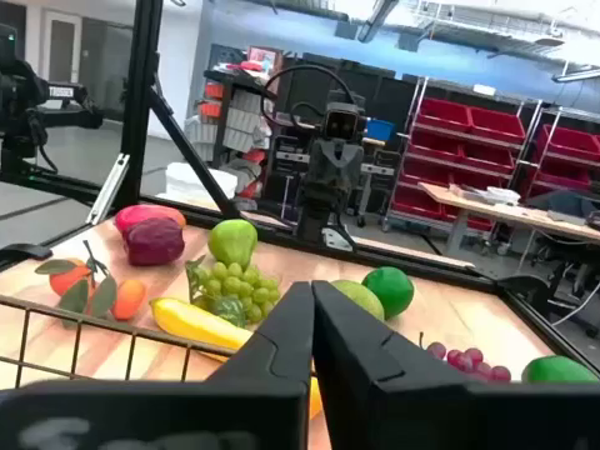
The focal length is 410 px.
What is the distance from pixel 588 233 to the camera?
2.532 metres

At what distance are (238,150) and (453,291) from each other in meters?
2.220

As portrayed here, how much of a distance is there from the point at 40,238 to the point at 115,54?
330.5 cm

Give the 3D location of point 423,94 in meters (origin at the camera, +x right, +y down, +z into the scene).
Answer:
(1.290, -1.381, 4.369)

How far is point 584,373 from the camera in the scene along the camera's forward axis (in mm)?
410

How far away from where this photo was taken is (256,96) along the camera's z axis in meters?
2.674

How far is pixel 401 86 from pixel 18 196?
12.586ft

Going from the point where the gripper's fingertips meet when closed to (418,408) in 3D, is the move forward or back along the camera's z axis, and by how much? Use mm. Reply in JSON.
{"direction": "back", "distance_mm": 64}

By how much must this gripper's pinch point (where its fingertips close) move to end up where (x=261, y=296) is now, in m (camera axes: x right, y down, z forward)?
(-0.048, 0.065, 0.364)

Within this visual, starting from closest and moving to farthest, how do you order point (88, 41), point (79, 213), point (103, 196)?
point (103, 196)
point (79, 213)
point (88, 41)

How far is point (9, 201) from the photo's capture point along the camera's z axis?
9.401 ft

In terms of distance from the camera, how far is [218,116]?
2644 mm

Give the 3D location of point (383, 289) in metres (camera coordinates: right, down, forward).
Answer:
(0.109, 0.085, 0.546)

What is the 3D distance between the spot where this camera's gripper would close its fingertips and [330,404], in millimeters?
31

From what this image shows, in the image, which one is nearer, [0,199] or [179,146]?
[179,146]

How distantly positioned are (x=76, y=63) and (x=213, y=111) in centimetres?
336.2

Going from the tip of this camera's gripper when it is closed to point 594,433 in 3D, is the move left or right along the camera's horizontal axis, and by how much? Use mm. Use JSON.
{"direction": "right", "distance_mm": 24}

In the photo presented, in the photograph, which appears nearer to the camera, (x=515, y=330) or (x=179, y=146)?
(x=515, y=330)

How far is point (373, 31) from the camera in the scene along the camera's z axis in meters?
4.921

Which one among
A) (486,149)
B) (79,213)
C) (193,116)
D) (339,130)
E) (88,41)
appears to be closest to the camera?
(339,130)

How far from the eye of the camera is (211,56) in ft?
16.257

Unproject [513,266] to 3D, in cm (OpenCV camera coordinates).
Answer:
(183.4, 36.2, 362.2)

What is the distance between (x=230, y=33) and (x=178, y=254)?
5085mm

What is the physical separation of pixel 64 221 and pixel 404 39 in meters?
4.279

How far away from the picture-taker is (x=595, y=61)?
15.323 ft

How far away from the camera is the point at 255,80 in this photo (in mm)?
2619
